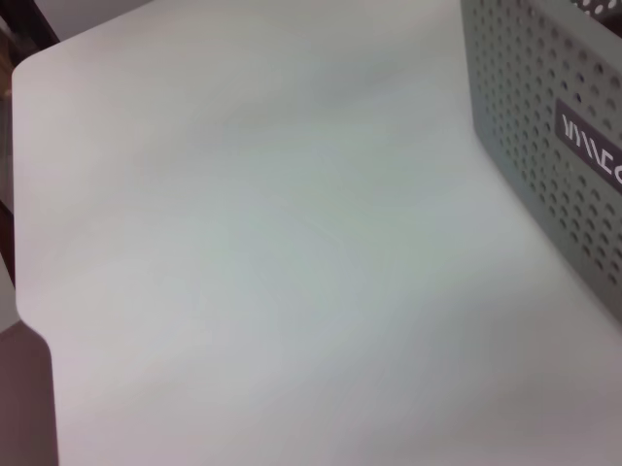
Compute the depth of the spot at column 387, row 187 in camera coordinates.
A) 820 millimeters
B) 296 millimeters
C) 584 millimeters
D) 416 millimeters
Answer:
D
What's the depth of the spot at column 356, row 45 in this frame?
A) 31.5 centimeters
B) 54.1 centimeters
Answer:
B
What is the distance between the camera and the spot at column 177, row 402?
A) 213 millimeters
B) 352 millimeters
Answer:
B
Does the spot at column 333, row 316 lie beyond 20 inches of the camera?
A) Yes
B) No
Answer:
B
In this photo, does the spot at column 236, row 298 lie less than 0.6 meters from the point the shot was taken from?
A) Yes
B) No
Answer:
A
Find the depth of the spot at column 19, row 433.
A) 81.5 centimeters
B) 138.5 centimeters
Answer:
A
